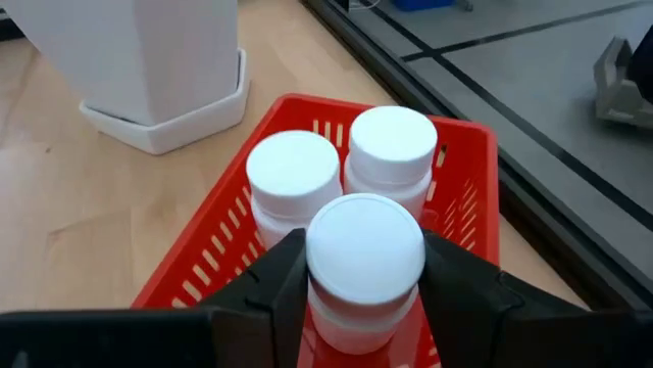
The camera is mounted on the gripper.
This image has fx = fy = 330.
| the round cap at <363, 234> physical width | 3.4 cm. |
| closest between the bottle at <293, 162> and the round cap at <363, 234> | The round cap. |
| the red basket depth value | 16.7 cm. |
